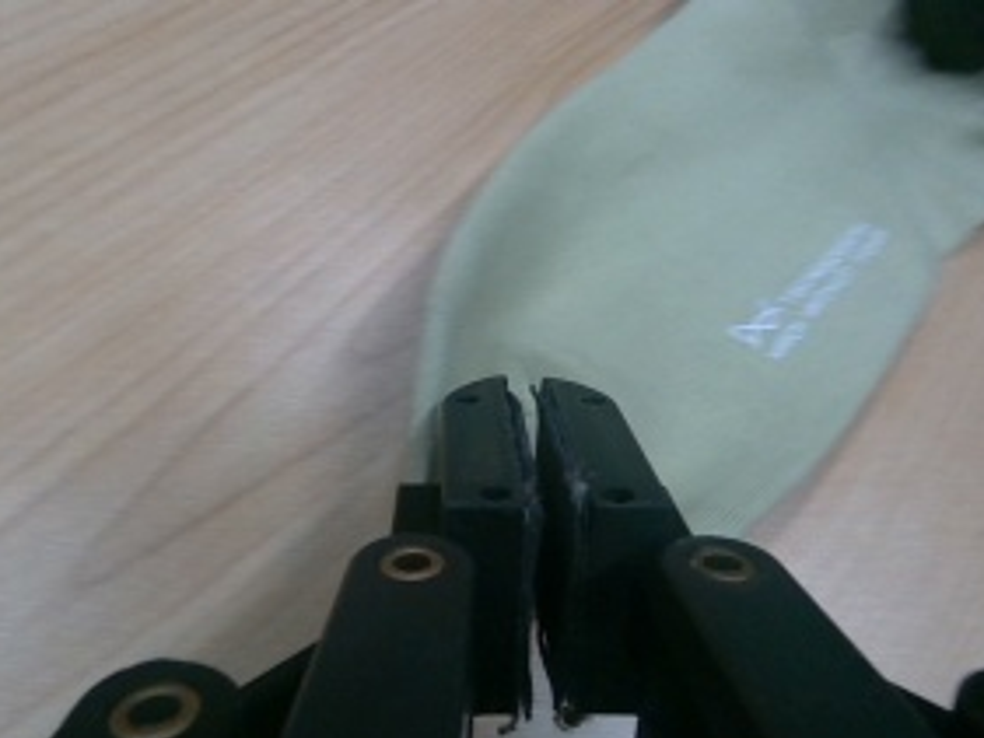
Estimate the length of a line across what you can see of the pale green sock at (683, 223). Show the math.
Real span ~ 7.7 cm
Opposite edges: (554, 111), (871, 387)
Span in the image = sqrt((871 - 554)**2 + (387 - 111)**2) = 420 px
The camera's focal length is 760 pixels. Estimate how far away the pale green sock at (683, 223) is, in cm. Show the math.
Distance = focal length * real span / span in the image = 760 * 7.7 / 420 = 13.9 cm
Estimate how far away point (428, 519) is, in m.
0.08
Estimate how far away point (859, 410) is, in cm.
13.4
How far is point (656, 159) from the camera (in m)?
0.15
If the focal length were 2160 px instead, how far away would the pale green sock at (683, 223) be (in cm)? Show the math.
Distance = focal length * real span / span in the image = 2160 * 7.7 / 420 = 39.6 cm
